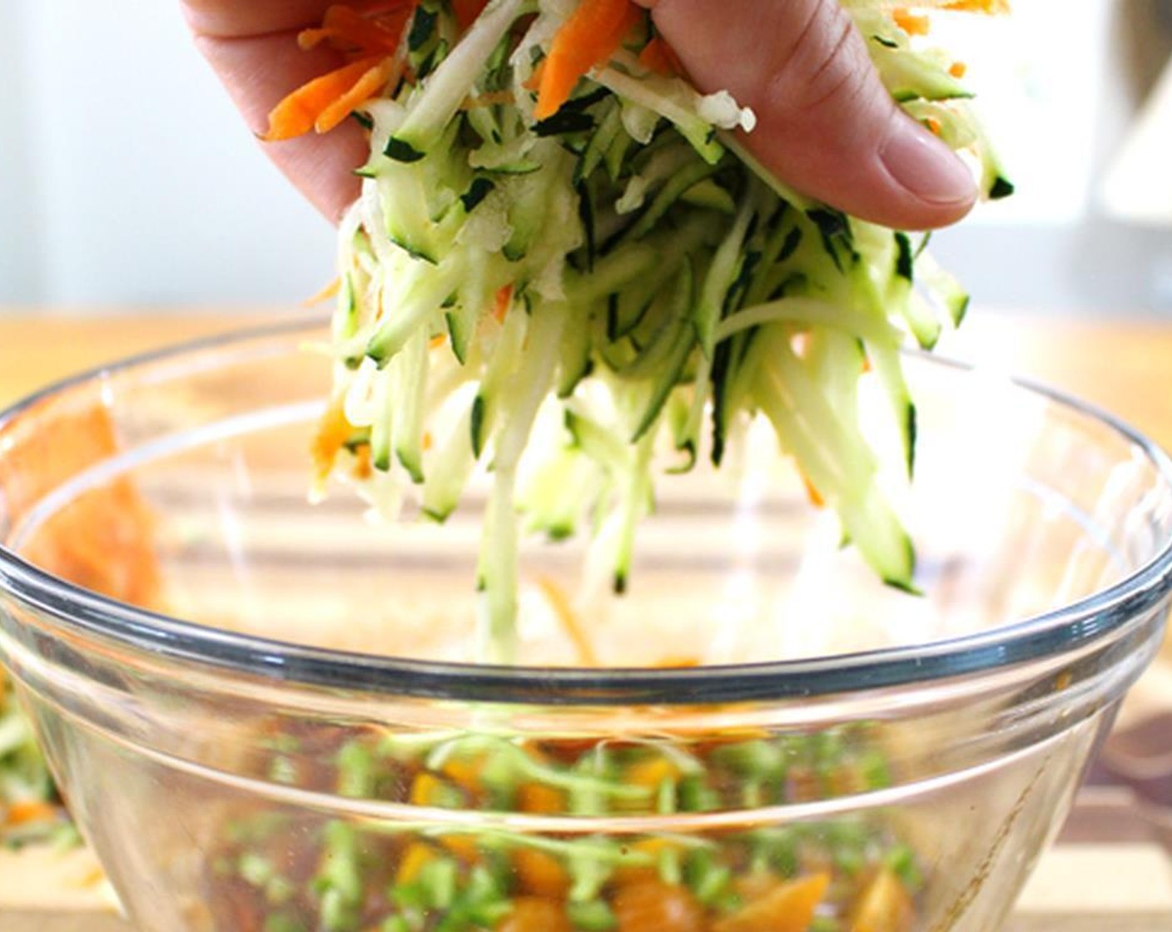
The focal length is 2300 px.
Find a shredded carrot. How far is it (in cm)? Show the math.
Location: (313, 101)
Edge pixels: (263, 138), (378, 59)
Size in the image = √((378 - 263)² + (138 - 59)²) = 140 px
True size ≈ 2.1 cm
Depth = focal length × true size / size in the image = 2300 × 2.1 / 140 = 34.5 cm
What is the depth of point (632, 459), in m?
0.399
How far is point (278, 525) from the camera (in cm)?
49.2
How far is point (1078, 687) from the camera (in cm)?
32.2
